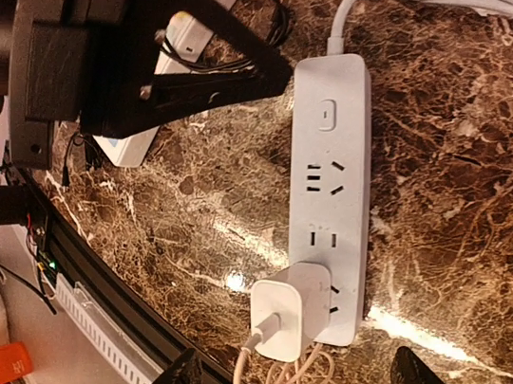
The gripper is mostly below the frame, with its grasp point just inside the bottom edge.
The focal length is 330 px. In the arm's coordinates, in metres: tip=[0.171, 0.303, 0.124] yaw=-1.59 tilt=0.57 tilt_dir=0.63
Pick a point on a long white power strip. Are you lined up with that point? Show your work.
Long white power strip: at (188, 36)
Spot straight below the gripper: (355, 292)
Gap right in the image ≈ -0.129 m
Gap up in the image ≈ 0.184 m
Image right, in the arm's axes = (cos(yaw), sin(yaw)) = (cos(-1.59), sin(-1.59)) = (-0.019, -1.000)
Image up, in the arm's axes = (-sin(yaw), cos(yaw)) = (1.000, -0.019)
Move = gap right × image right + gap up × image up = -0.129 × (-0.019, -1.000) + 0.184 × (1.000, -0.019) = (0.186, 0.126) m
New position = tip + move = (0.171, 0.303) + (0.186, 0.126) = (0.357, 0.429) m
Distance to move = √(0.186² + 0.126²) = 0.225 m
Lined up (within 0.02 m)? 0.225 ≥ 0.02, so no
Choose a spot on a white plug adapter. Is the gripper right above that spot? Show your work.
White plug adapter: at (294, 295)
Spot straight below the gripper: (355, 292)
Gap right in the image ≈ -0.020 m
Gap up in the image ≈ 0.009 m
Image right, in the arm's axes = (cos(yaw), sin(yaw)) = (cos(-1.59), sin(-1.59)) = (-0.019, -1.000)
Image up, in the arm's axes = (-sin(yaw), cos(yaw)) = (1.000, -0.019)
Move = gap right × image right + gap up × image up = -0.020 × (-0.019, -1.000) + 0.009 × (1.000, -0.019) = (0.009, 0.020) m
New position = tip + move = (0.171, 0.303) + (0.009, 0.020) = (0.180, 0.323) m
Distance to move = √(0.009² + 0.020²) = 0.022 m
Lined up (within 0.02 m)? 0.022 ≥ 0.02, so no
